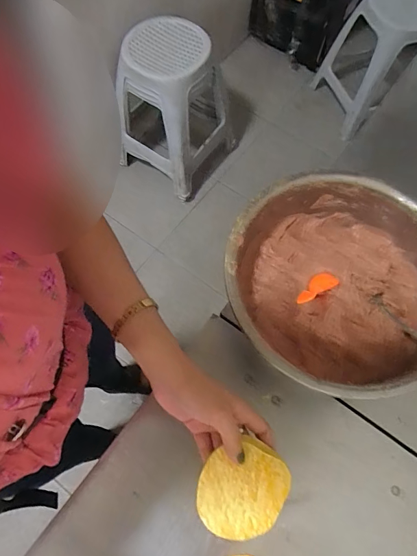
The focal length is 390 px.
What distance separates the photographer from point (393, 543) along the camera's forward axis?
0.459 meters

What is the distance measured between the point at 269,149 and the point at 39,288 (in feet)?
5.057

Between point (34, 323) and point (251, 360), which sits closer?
point (34, 323)

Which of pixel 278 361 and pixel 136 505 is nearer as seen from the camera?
pixel 278 361

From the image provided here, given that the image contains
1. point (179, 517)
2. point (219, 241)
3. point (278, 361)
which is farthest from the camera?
point (219, 241)

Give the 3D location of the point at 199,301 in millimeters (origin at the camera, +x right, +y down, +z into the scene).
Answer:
(-33, 85, 1393)

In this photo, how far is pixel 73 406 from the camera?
420 millimetres

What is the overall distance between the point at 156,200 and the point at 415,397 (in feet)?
4.110

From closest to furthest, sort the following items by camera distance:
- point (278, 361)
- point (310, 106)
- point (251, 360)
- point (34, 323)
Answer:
point (34, 323) → point (278, 361) → point (251, 360) → point (310, 106)

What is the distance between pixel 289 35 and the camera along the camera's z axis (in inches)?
67.73

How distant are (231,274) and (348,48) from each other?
1.462 metres

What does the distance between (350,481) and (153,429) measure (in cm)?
26.0

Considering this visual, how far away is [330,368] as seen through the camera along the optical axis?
0.465m

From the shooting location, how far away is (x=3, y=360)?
22.1cm

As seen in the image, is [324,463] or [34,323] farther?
[324,463]

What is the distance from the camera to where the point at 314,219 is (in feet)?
1.902

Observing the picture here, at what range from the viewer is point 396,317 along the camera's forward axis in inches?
18.57

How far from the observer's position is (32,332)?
0.241 metres

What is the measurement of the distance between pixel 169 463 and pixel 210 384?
211 mm

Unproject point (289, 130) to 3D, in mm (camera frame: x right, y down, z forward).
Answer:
(352, -638, 1682)

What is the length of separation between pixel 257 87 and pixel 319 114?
0.973 feet

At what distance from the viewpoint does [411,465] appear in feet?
1.610

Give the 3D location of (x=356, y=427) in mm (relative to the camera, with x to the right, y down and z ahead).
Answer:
(192, 194, 504)
